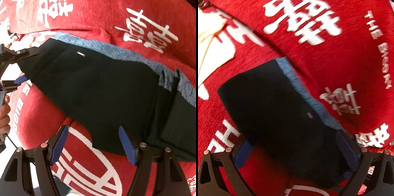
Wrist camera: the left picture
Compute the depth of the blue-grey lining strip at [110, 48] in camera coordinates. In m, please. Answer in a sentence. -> From the viewpoint of this photo, the blue-grey lining strip at [110, 48] is 0.195 m away.
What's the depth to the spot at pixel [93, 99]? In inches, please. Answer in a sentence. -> In camera coordinates, the spot at pixel [93, 99] has a depth of 7.1 in.
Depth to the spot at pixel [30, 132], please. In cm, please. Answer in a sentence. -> The spot at pixel [30, 132] lies at roughly 19.8 cm from the camera.
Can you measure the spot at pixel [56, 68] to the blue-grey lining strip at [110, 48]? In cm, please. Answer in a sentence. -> The segment joining the spot at pixel [56, 68] and the blue-grey lining strip at [110, 48] has a length of 13.6 cm.
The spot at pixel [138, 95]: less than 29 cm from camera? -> Yep.
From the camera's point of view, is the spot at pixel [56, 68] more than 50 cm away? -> Nope.
